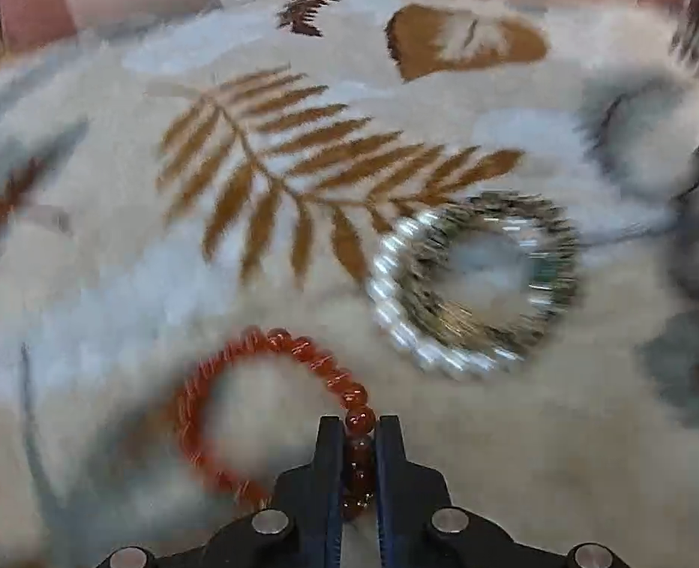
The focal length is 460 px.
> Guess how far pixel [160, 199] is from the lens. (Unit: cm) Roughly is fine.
18 centimeters
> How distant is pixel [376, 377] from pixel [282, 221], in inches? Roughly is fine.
3 inches
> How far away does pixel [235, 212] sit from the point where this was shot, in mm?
174 millimeters
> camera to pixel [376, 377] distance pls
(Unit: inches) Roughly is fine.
5 inches
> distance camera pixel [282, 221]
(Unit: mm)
172 millimeters
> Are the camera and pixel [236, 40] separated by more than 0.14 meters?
Yes
